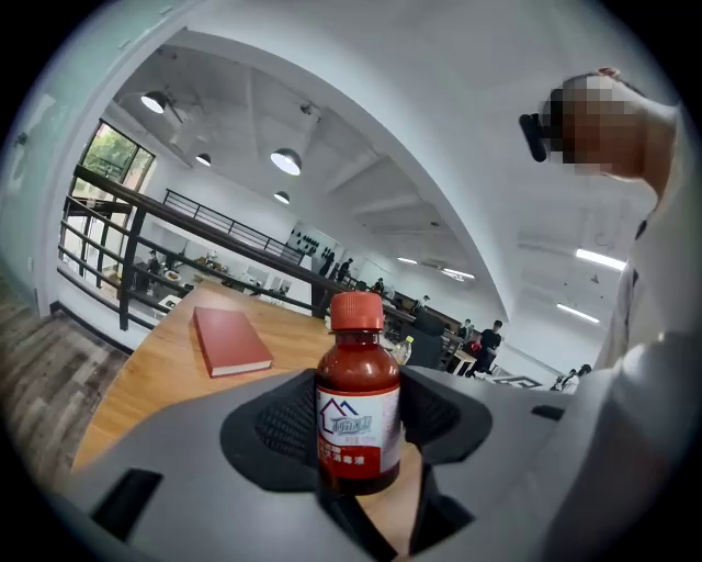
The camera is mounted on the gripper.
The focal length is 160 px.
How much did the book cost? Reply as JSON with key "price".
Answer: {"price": "can't tell from the photo"}
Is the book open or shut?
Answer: The book is shut.
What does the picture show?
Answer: A fisheye view from a gripper shows a small bottle between its black fingers, with a book on a wooden table, a person alongside and a large bright room with railings and other people behind.
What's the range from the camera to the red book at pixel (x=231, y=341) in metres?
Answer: Roughly 0.37 meters
